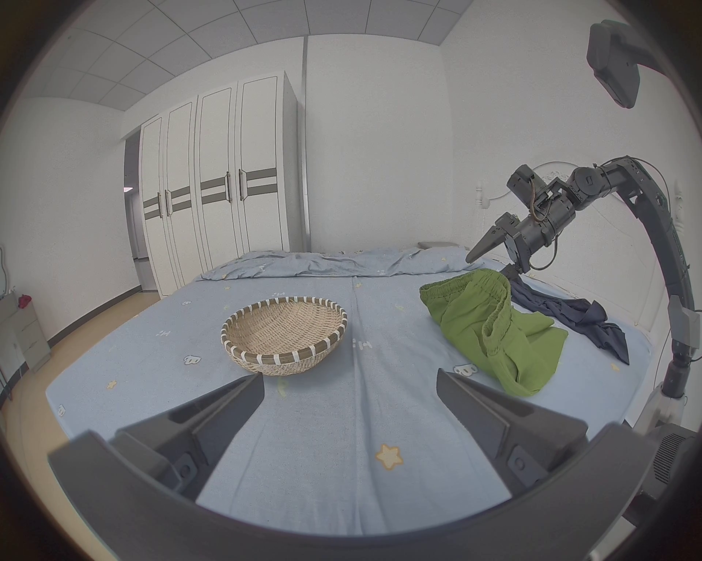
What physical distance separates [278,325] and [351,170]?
172.6cm

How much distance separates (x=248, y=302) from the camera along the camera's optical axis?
0.643 metres

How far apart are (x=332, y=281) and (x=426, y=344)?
51.1 cm

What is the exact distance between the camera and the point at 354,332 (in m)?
0.463

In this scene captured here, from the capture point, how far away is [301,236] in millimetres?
1815

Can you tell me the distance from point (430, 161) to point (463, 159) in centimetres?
34.9

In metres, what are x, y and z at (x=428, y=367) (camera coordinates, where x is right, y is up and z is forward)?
(0.155, -0.174, 0.342)

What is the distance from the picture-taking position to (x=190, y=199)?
121.6cm

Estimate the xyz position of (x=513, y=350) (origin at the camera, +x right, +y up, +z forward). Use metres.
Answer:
(0.245, -0.105, 0.220)

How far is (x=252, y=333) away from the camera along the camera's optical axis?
1.423 ft

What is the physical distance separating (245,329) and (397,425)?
1.291 ft

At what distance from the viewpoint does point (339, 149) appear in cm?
162.7

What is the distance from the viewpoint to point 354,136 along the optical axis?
1586 millimetres

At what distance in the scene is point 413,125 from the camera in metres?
1.550

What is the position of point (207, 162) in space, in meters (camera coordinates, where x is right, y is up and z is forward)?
(-1.157, 0.954, 1.131)

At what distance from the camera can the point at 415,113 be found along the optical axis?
4.918 feet

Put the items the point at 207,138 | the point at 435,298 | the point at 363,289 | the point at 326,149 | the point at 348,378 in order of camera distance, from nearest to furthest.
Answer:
the point at 348,378, the point at 435,298, the point at 363,289, the point at 207,138, the point at 326,149

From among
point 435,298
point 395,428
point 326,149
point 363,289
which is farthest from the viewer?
point 326,149

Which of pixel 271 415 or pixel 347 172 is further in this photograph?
pixel 347 172

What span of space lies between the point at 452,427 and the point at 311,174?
202.1 cm

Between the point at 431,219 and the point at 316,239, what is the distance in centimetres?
123.4

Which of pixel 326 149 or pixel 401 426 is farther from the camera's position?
pixel 326 149

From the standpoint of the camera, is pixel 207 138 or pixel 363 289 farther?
pixel 207 138
